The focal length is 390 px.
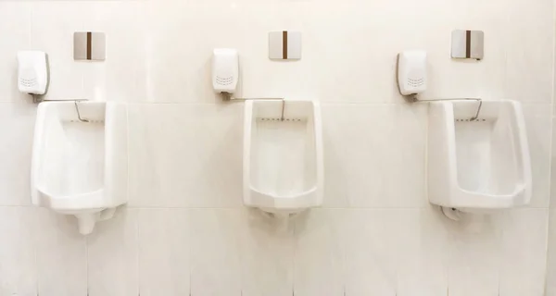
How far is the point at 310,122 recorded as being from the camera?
4.79 feet

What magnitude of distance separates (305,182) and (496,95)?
830 millimetres

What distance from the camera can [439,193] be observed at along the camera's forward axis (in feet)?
4.78

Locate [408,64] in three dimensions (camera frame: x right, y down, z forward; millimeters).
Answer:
(484, -312, 1469)

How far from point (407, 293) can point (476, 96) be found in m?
0.82

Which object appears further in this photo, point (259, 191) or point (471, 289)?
point (471, 289)

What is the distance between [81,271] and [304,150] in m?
1.00

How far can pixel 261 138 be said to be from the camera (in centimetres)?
149

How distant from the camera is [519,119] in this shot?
140 centimetres

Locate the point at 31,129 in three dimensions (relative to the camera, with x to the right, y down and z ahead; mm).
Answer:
(-963, -71, 1546)

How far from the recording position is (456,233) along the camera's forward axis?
156 cm

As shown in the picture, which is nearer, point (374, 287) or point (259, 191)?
point (259, 191)

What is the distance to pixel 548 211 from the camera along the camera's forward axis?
157cm

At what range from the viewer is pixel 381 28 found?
154 centimetres

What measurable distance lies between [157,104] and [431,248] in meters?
1.21

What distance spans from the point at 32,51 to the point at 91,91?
0.26 m

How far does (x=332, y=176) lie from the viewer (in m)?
1.55

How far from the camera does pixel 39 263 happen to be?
155 centimetres

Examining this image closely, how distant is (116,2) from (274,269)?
121 centimetres

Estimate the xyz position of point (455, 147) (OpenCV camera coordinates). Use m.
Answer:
(0.64, 0.00, 1.44)
